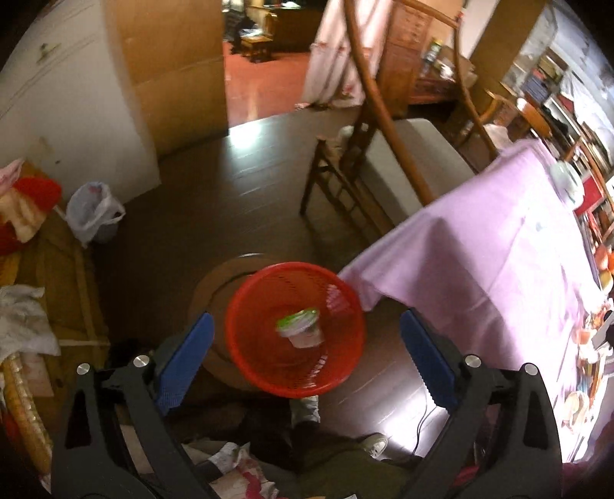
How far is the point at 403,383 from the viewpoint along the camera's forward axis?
80.9 cm

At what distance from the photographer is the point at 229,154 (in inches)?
50.22

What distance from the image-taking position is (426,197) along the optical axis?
433 millimetres

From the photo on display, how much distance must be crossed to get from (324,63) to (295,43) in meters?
1.846

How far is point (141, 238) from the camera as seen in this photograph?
94.7 cm

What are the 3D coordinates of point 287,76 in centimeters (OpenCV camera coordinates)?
(-21.8, -188.2, 213.5)

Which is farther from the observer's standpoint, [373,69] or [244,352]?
[373,69]

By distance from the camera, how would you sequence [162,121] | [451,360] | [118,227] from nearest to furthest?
1. [451,360]
2. [118,227]
3. [162,121]

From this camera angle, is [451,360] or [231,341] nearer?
[451,360]

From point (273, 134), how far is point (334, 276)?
131.3 cm

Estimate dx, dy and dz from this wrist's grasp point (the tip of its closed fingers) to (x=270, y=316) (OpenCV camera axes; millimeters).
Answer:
(-70, 104, 309)

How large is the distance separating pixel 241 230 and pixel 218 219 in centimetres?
13.3

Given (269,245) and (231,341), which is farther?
(269,245)

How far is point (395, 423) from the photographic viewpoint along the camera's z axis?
0.732 metres

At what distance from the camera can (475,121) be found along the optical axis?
606 millimetres

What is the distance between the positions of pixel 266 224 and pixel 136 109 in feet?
3.042

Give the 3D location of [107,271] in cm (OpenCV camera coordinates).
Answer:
(-97.5, 12.5, 83.8)

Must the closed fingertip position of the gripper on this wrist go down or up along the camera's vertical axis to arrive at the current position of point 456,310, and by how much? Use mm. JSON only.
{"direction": "down", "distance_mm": 34}

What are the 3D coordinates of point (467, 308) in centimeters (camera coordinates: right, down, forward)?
(16.6, 6.5, 19.7)

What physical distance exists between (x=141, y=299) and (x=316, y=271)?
0.887 meters

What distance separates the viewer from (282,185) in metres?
1.197

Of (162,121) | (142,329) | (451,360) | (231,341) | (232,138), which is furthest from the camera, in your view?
(232,138)

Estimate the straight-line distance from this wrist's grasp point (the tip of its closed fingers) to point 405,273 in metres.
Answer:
0.143

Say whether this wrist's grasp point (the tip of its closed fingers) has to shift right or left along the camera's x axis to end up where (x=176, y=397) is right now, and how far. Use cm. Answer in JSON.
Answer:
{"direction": "left", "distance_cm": 4.8}

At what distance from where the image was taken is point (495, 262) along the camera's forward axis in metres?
0.201

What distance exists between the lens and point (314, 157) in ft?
2.586

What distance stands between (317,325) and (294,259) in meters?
0.605
